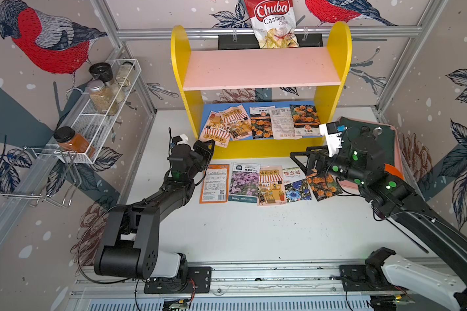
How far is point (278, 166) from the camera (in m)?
1.013
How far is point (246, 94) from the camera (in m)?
1.234
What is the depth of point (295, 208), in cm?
90.4
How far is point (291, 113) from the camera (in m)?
1.012
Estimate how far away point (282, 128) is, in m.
0.957
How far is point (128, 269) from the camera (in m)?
0.426
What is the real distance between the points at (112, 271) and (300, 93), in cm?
103.4
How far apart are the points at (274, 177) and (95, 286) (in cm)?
68.6
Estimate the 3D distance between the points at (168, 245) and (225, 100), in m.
0.716
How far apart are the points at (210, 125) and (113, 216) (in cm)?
53.0
